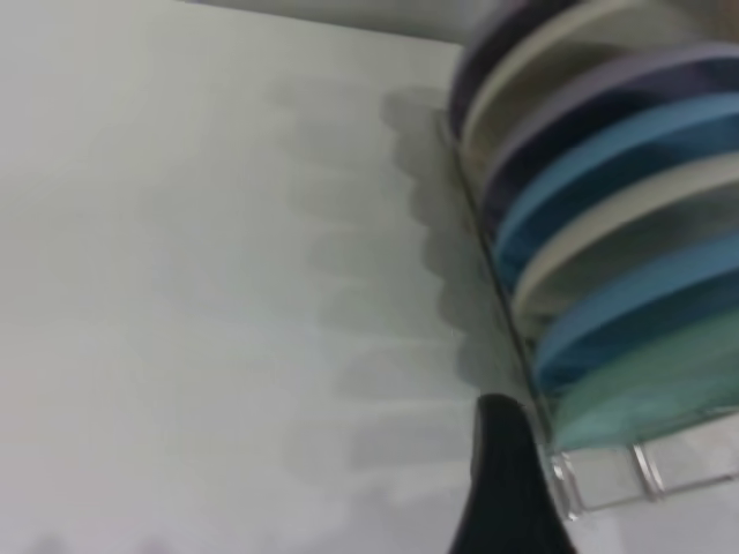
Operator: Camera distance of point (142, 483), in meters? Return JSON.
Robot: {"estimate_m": 0.301}
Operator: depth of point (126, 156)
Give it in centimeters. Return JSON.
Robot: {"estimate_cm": 36.2}
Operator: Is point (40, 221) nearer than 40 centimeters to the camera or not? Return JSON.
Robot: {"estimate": true}
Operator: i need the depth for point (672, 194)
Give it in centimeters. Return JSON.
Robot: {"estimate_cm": 35.5}
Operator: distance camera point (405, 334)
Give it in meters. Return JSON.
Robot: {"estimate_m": 0.419}
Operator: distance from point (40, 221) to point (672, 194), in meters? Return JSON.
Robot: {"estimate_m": 0.301}
